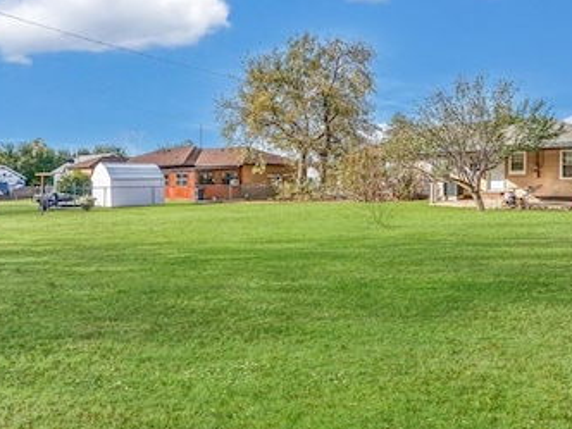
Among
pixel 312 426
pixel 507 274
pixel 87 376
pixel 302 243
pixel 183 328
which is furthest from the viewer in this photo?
pixel 302 243

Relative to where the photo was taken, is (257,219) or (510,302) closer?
(510,302)

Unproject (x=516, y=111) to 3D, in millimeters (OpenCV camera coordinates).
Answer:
(8835, -3971, 21737)

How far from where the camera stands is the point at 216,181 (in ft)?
146

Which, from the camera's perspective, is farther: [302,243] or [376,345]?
[302,243]

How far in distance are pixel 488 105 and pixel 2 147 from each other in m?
69.7

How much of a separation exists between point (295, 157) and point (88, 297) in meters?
34.0

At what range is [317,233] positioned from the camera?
44.3ft

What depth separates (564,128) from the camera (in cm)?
2426

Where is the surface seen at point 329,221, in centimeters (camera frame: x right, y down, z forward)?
(134, 19, 1738)

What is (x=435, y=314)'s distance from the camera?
538 cm

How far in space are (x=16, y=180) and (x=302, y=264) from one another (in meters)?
66.5

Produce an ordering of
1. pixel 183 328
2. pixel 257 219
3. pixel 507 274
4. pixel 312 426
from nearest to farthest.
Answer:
pixel 312 426, pixel 183 328, pixel 507 274, pixel 257 219

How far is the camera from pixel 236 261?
9.14 metres

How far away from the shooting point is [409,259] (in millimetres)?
8918

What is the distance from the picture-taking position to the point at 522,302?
581cm

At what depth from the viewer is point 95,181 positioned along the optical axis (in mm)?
35270

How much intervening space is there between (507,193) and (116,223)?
52.2 feet

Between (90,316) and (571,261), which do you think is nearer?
(90,316)

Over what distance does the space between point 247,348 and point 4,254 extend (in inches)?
322

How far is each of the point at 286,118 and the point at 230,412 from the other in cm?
3608

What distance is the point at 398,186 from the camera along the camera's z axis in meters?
28.6

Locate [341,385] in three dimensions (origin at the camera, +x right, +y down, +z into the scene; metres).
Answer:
(0.35, 1.06, 3.66)
